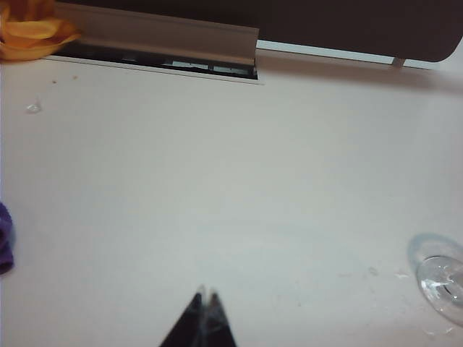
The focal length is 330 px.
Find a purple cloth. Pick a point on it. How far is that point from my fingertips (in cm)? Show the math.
Where the fingertips would meet: pixel (205, 305), depth ≈ 9.5 cm
Purple cloth: pixel (4, 239), depth ≈ 26.7 cm
Forward = object depth − fingertip depth = 26.7 − 9.5 = 17.2 cm
Right of the fingertips ≈ -18.0 cm
Down from the fingertips ≈ 1.5 cm
Distance = √(forward² + right² + down²) = √(17.2² + (-18.0)² + 1.5²) = 24.9 cm
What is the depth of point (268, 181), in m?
0.394
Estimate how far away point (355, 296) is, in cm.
29.7
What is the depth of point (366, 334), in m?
0.273
